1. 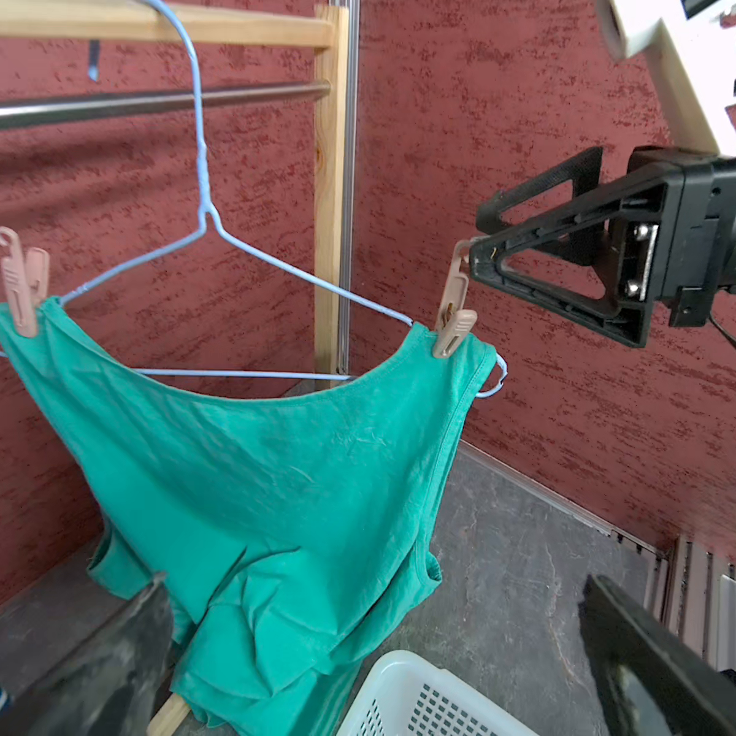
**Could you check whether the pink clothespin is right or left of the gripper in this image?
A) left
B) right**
A)

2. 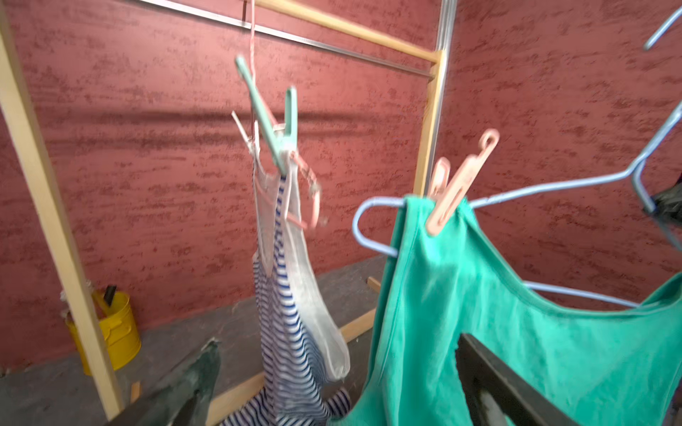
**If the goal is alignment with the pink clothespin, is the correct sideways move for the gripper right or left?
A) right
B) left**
A)

